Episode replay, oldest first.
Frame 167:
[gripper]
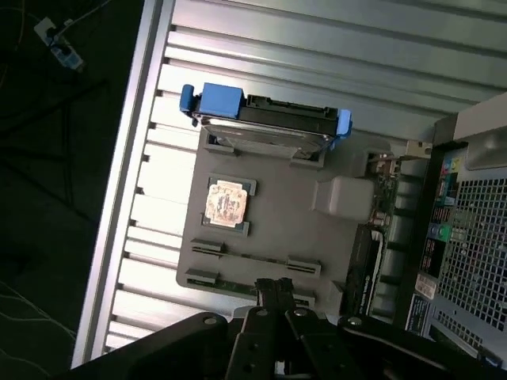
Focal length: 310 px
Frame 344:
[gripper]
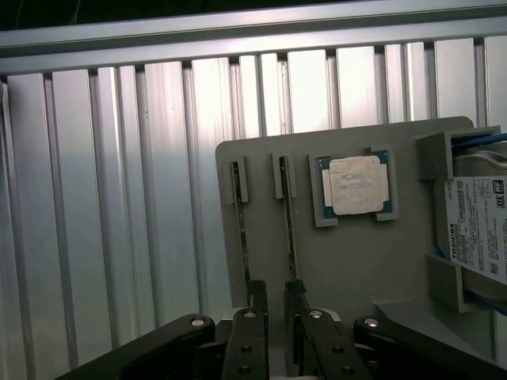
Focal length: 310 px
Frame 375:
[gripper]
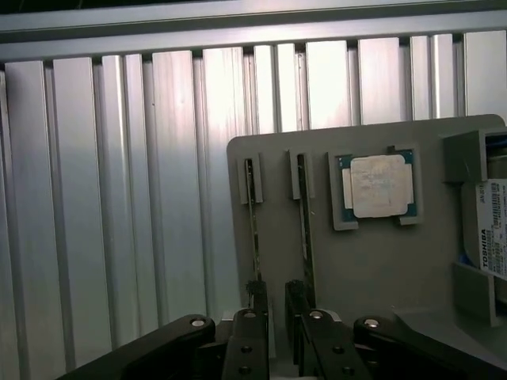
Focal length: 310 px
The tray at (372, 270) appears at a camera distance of 23.3cm.
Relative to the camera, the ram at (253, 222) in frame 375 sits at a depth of 22.3cm.
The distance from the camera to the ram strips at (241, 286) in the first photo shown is 35.3cm.
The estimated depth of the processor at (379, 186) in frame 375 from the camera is 21.8cm.
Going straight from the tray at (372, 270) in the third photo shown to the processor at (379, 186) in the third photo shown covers 6.5cm.
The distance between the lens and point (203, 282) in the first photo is 34.1cm.
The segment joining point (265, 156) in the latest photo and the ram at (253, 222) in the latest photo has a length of 5.0cm.
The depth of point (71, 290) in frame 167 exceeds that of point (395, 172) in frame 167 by 95.5cm.
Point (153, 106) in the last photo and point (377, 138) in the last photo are 17.4cm apart.
